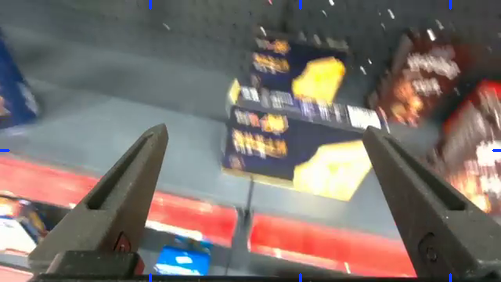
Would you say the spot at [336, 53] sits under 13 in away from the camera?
no
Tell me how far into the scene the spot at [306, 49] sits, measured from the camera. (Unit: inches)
16.7
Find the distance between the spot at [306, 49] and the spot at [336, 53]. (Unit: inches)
2.2
